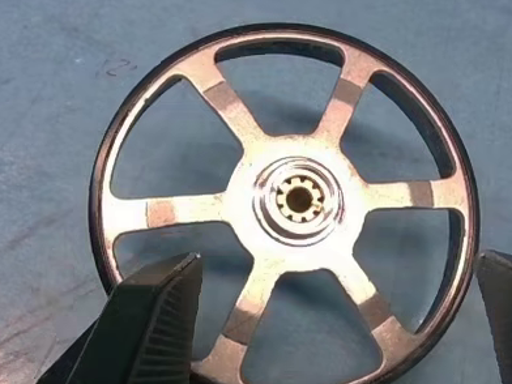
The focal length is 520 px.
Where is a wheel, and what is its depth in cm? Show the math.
Pixel: (295, 201)
Edges: (156, 68), (421, 357)
Span in the image = √((421 − 156)² + (357 − 68)²) = 392 px
True span ≈ 8.6 cm
Distance = focal length × true span ÷ span in the image = 520 × 8.6 ÷ 392 = 11.4 cm
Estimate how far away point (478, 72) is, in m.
0.18
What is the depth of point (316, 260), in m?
0.11
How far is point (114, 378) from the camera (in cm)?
6.4
